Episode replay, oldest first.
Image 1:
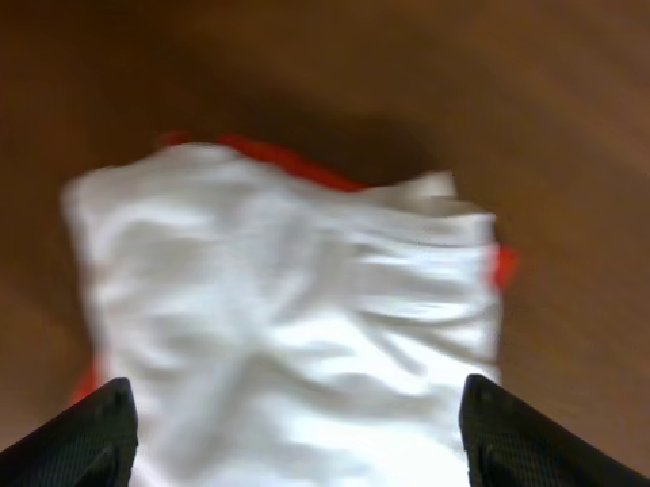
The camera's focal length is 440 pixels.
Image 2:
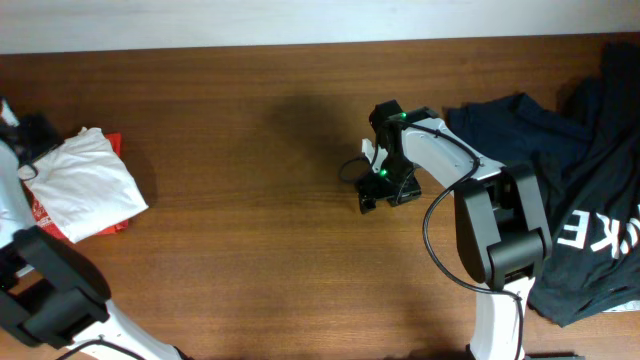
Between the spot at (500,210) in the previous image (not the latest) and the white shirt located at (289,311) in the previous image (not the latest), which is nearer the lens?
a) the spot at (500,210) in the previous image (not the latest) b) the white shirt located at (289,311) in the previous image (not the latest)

b)

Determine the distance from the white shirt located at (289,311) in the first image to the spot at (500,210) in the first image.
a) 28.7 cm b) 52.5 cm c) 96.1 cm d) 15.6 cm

d)

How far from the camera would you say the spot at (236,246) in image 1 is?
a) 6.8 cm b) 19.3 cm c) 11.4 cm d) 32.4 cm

b)

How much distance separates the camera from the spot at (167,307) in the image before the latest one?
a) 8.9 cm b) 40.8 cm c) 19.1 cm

c)

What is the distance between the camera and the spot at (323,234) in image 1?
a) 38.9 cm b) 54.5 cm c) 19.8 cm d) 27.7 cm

c)

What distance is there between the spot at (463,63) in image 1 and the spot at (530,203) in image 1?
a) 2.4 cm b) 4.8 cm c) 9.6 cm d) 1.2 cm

c)

